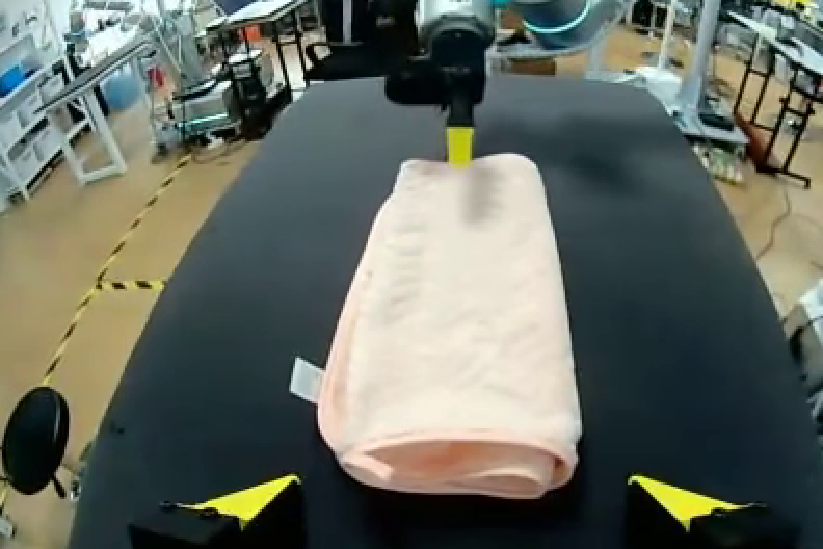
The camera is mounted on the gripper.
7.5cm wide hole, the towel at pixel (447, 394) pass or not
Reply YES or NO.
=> NO
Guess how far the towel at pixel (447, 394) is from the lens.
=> I'd say 11.4in.
